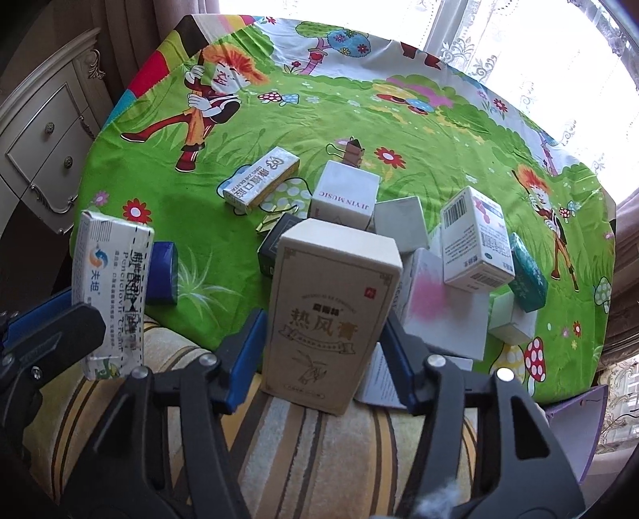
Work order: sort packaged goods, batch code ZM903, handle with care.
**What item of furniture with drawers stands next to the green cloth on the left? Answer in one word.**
Dresser

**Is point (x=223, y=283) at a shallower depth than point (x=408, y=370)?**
no

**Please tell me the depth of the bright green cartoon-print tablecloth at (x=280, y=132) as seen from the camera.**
around 27.2 centimeters

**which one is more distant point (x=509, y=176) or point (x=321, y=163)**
point (x=509, y=176)

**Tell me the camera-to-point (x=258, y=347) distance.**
around 9.9 centimeters

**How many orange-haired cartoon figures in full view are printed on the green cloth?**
Two figures

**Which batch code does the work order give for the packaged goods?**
The work order gives batch code ZM903.

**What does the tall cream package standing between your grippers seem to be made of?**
It seems to be made of cardboard.

